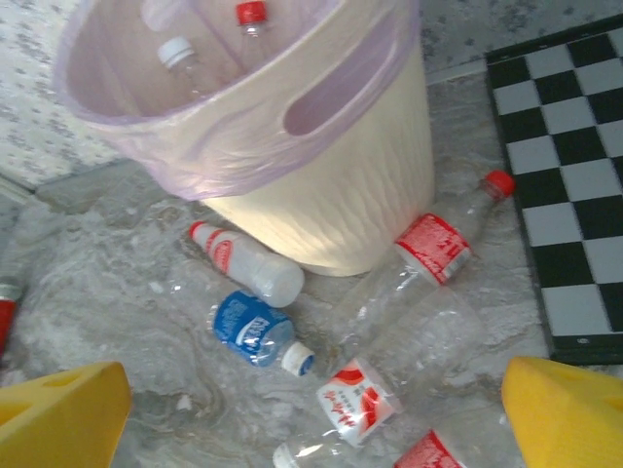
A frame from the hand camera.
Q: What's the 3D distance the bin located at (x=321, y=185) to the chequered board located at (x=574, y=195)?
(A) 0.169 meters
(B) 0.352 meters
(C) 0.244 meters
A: (C) 0.244 meters
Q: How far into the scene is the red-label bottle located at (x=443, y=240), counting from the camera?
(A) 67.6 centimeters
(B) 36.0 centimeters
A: (B) 36.0 centimeters
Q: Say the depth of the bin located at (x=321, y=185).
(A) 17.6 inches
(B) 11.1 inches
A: (B) 11.1 inches
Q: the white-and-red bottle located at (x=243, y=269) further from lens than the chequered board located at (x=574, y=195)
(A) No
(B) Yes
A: (B) Yes
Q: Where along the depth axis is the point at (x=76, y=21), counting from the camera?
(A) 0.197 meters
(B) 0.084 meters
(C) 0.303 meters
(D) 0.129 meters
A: (C) 0.303 meters
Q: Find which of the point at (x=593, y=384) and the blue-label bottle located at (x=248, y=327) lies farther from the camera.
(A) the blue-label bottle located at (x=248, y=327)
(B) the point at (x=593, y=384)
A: (A) the blue-label bottle located at (x=248, y=327)
